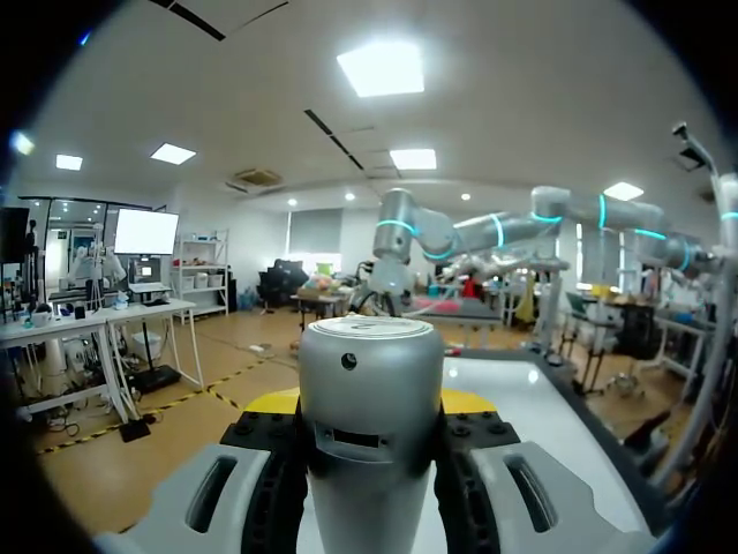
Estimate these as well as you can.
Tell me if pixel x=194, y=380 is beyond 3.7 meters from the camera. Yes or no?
no
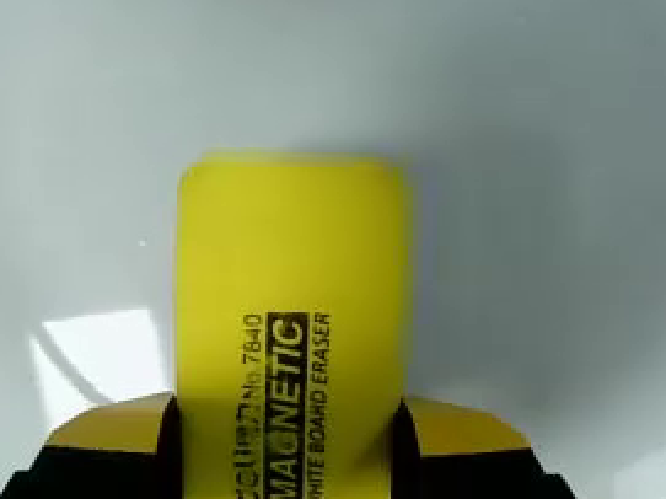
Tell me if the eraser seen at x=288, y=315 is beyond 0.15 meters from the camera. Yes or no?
no
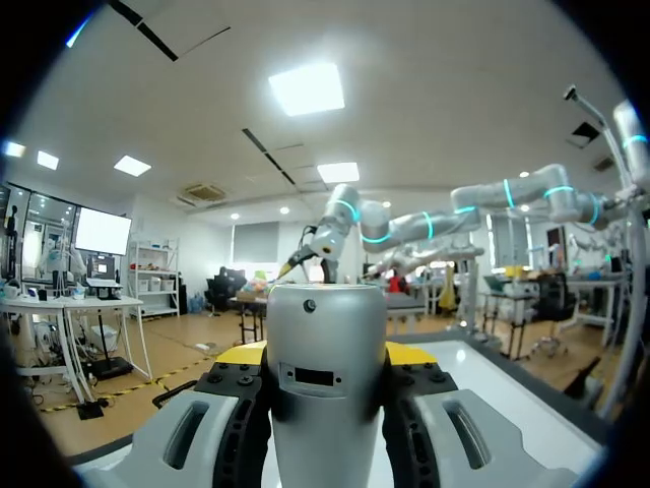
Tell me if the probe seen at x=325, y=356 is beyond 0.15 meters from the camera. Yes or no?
no
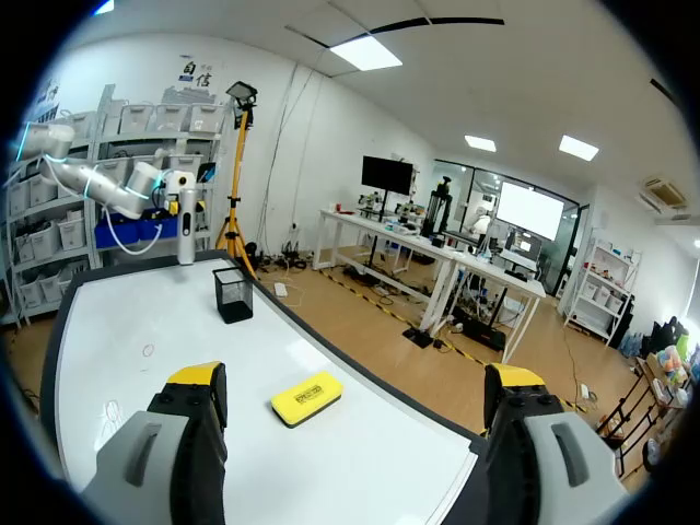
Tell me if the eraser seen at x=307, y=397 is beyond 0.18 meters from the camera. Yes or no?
yes
